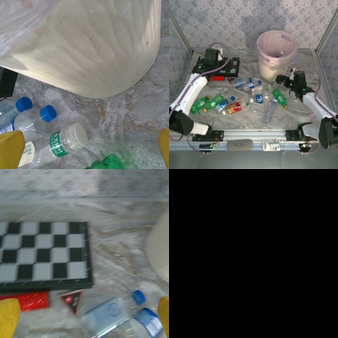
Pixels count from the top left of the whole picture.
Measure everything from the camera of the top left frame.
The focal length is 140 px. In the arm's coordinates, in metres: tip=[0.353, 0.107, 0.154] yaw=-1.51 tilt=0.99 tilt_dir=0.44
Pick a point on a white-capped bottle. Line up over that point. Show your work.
White-capped bottle: pixel (74, 137)
Going straight down, the gripper lands at: (136, 143)
Offset right in the image: about -0.081 m
Offset up in the image: about 0.009 m
Image right, in the arm's axes = (cos(yaw), sin(yaw)) = (cos(-1.51), sin(-1.51)) = (0.061, -0.998)
Image up, in the arm's axes = (-sin(yaw), cos(yaw)) = (0.998, 0.061)
Move = offset right * image right + offset up * image up = -0.081 * (0.061, -0.998) + 0.009 * (0.998, 0.061) = (0.004, 0.081) m
Goal = tip + move = (0.353, 0.107) + (0.004, 0.081) = (0.357, 0.188) m
Distance to move = sqrt(0.004^2 + 0.081^2) = 0.081 m
Lined up to begin with (within 0.02 m)? 0.081 >= 0.02, so no
